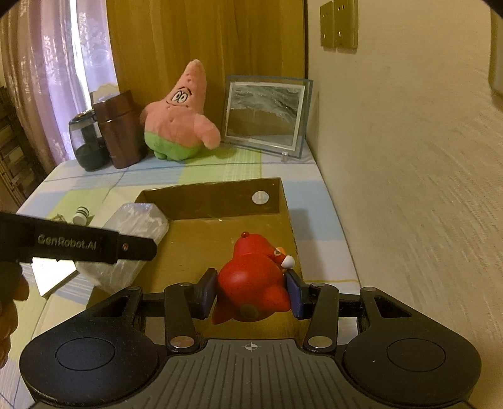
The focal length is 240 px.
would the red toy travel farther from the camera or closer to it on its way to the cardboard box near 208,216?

Farther

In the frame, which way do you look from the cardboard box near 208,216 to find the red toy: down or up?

Down

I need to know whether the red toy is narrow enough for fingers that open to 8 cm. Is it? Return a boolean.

True

